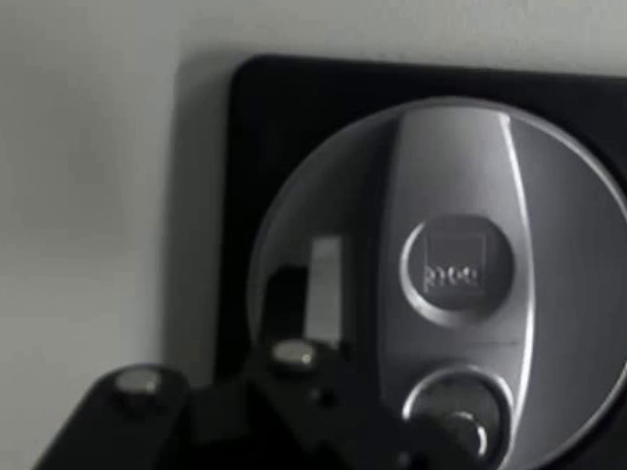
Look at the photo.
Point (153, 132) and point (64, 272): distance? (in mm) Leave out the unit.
32
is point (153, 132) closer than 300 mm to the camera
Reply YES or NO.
YES
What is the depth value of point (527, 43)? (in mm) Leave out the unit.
173
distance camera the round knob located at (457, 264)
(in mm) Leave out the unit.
167
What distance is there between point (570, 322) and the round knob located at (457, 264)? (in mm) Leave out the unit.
26
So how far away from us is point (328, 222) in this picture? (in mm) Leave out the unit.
173
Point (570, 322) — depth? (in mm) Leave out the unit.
175
